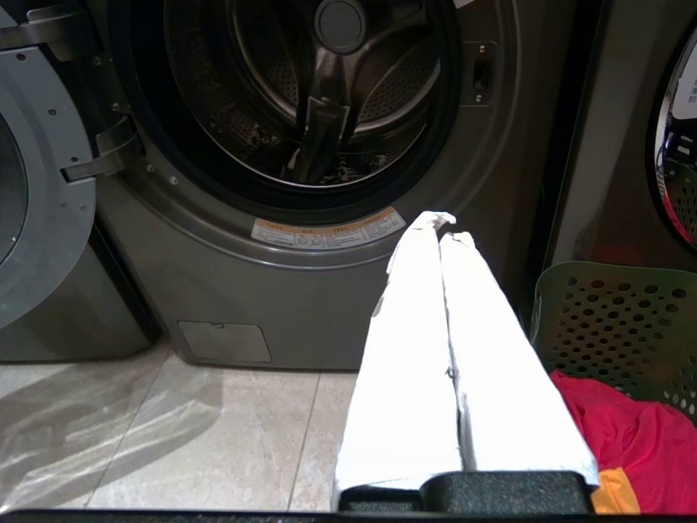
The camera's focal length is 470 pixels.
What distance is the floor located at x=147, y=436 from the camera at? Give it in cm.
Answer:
88.3
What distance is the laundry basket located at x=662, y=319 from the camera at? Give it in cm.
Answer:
68.6
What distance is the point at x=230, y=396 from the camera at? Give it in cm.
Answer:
92.7
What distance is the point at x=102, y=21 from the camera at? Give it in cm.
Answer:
58.3
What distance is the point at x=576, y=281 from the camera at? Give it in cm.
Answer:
68.8
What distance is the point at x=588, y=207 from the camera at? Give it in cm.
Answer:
62.6
